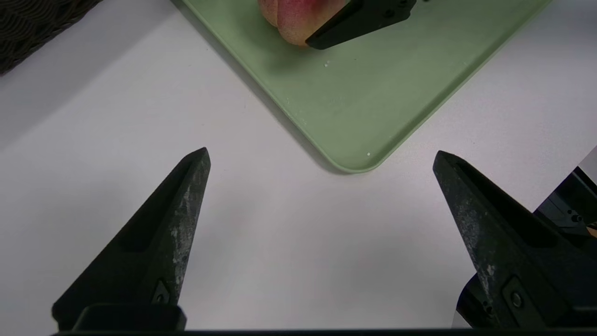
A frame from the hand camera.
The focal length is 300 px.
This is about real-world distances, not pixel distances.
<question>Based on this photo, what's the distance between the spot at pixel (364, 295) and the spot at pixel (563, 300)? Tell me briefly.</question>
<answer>Around 9 in.</answer>
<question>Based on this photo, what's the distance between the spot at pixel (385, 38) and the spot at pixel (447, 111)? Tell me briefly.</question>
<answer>Around 4 in.</answer>
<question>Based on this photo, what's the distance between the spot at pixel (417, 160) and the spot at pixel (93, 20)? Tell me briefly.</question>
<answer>Around 13 in.</answer>
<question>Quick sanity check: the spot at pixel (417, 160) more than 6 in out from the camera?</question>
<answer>yes</answer>
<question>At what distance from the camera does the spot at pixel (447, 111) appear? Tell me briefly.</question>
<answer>Maybe 11 in.</answer>
